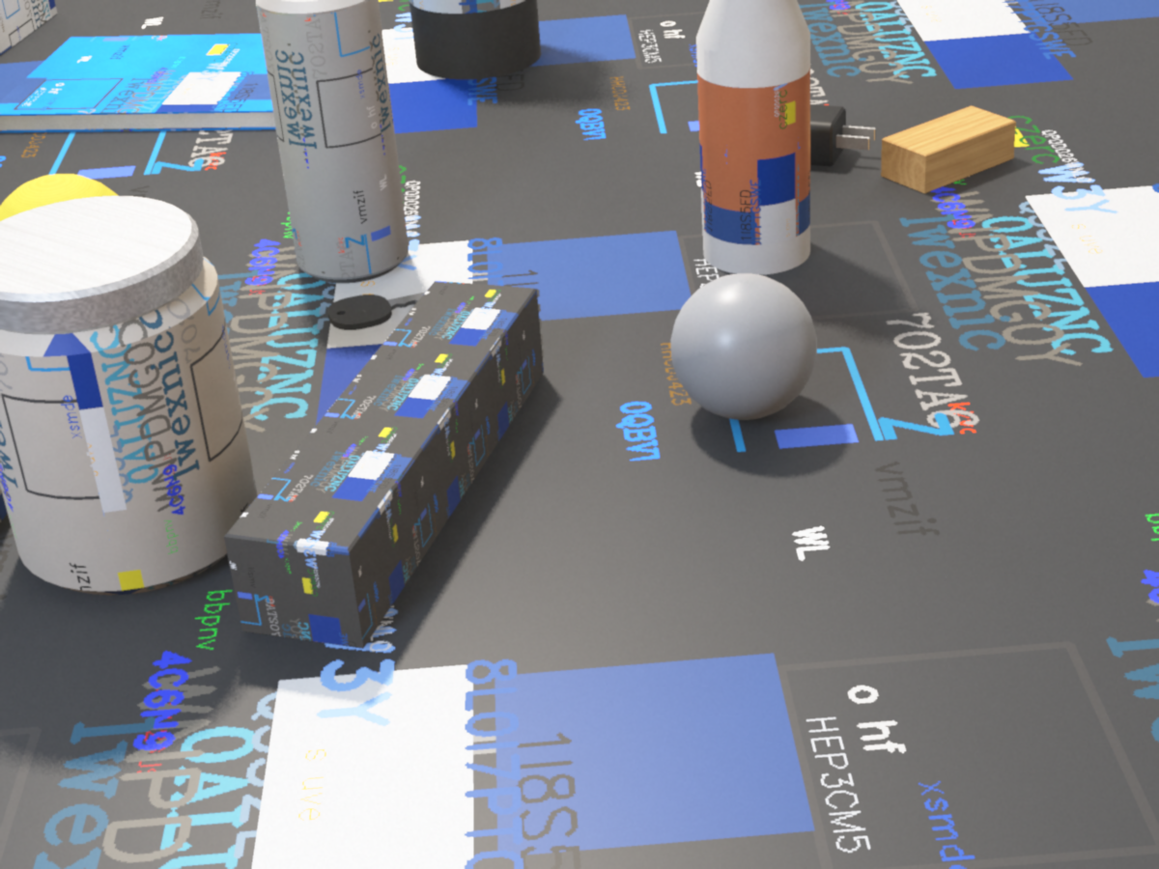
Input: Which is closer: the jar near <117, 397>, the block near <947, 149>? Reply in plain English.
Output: Depth-wise, of the jar near <117, 397> and the block near <947, 149>, the nearer is the jar.
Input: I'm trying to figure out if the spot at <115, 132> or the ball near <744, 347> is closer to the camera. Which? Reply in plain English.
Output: The spot at <115, 132> and the ball near <744, 347> differ in depth, and the closer of them is the ball near <744, 347>.
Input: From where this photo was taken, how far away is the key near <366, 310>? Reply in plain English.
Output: As far as I can tell, the key near <366, 310> is 0.820 metres from the camera.
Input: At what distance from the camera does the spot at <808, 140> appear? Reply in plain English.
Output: From the viewpoint of this photo, the spot at <808, 140> is 0.816 metres away.
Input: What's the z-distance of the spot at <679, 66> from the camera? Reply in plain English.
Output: From the viewpoint of this photo, the spot at <679, 66> is 1.076 metres away.
